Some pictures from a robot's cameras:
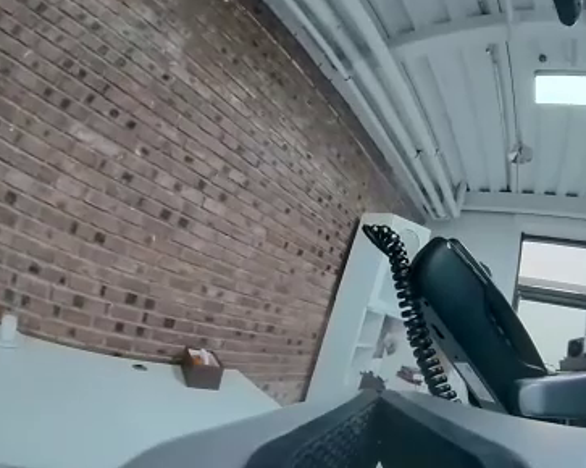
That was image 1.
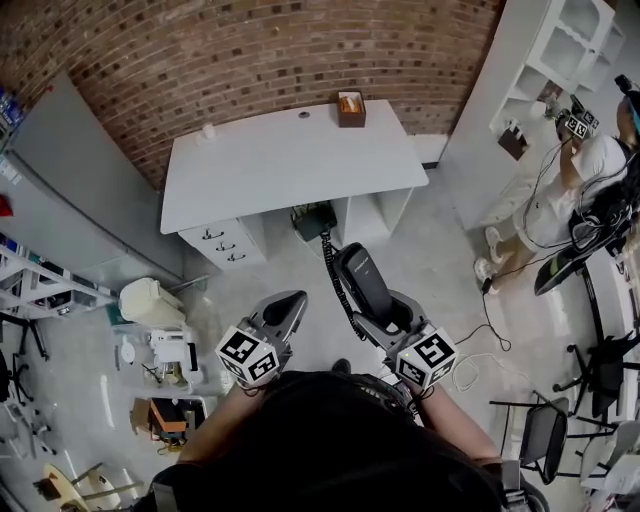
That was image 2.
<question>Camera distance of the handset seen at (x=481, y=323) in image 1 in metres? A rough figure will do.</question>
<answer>approx. 0.1 meters</answer>
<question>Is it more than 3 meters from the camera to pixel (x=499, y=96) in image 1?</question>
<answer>no</answer>
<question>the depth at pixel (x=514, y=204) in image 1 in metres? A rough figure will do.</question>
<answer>approx. 1.9 meters</answer>
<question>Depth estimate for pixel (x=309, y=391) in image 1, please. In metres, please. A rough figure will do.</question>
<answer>approx. 1.5 meters</answer>
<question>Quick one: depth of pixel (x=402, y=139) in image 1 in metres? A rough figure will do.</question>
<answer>approx. 1.7 meters</answer>
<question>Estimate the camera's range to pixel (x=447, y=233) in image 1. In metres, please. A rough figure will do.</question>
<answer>approx. 2.4 meters</answer>
